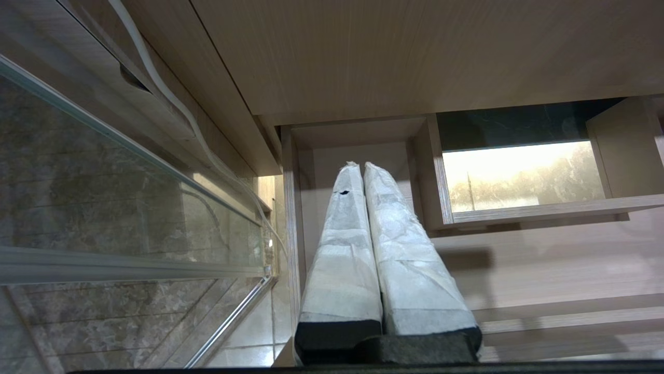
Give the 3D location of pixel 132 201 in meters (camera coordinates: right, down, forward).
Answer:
(-0.201, 0.006, 0.344)

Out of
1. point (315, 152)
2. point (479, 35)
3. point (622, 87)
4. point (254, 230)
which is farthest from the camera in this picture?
point (254, 230)

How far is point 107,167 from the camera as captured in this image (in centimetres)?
30.9

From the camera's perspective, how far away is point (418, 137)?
66.3cm

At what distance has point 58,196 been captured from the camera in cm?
25.4

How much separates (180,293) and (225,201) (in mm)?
399

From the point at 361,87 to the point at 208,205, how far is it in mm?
305

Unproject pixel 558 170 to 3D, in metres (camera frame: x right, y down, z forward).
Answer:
(0.509, -0.057, 0.738)

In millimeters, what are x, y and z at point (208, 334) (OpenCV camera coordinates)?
(-299, 343, 835)

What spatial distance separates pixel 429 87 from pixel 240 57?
0.820 ft

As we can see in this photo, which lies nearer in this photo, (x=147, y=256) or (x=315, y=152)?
(x=147, y=256)

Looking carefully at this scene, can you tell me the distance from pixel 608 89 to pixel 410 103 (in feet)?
1.009

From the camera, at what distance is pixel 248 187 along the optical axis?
0.682 m

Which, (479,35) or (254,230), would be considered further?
(254,230)

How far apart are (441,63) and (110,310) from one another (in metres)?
0.949

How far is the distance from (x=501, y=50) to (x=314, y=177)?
16.59 inches

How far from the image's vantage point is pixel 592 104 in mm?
729

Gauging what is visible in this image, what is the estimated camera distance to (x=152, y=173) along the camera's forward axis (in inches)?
15.16

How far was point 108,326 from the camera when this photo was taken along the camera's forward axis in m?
0.855

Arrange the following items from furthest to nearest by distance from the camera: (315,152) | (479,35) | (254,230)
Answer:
(254,230) > (315,152) > (479,35)

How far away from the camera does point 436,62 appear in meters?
0.391

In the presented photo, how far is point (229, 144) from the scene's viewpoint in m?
0.567

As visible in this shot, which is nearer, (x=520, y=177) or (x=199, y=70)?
(x=199, y=70)
